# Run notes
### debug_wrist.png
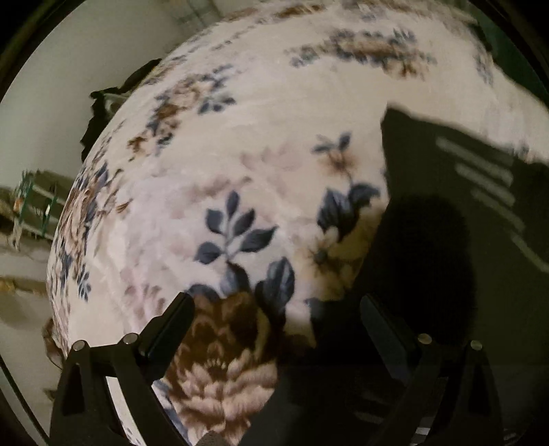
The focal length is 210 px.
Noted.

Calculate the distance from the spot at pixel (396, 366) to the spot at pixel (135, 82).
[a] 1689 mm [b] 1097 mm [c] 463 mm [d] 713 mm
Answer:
[a] 1689 mm
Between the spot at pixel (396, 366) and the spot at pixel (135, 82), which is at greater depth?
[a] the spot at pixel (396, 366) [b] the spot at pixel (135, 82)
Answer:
[b] the spot at pixel (135, 82)
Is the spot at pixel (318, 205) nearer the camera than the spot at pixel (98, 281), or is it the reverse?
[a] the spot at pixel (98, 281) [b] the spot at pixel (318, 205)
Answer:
[b] the spot at pixel (318, 205)
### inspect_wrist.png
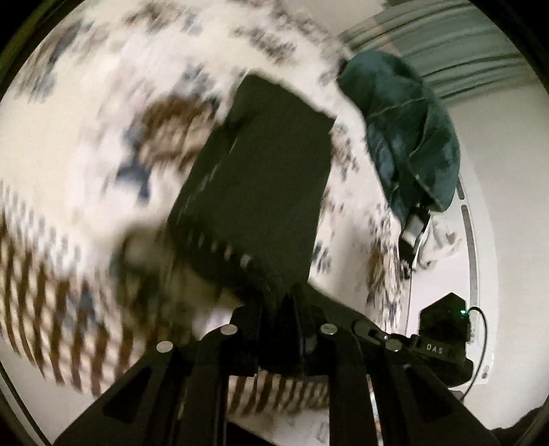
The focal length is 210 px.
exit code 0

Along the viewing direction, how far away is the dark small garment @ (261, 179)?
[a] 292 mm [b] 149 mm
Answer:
[a] 292 mm
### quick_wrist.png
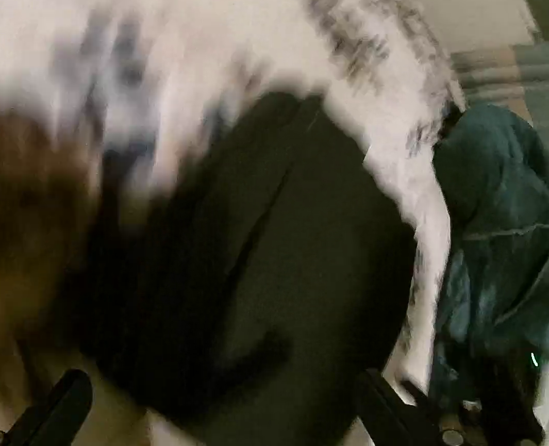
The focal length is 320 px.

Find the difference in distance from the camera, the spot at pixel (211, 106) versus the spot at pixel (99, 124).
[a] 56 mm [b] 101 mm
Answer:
[a] 56 mm
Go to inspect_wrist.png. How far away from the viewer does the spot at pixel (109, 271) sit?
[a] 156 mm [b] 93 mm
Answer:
[a] 156 mm
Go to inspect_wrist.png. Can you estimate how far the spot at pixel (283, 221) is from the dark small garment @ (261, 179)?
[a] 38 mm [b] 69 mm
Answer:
[b] 69 mm
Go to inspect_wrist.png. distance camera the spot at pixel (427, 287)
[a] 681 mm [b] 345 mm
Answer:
[a] 681 mm
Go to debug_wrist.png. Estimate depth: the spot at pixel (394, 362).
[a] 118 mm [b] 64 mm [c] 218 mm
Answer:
[b] 64 mm
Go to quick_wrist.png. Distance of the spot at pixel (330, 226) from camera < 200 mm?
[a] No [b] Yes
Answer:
[a] No
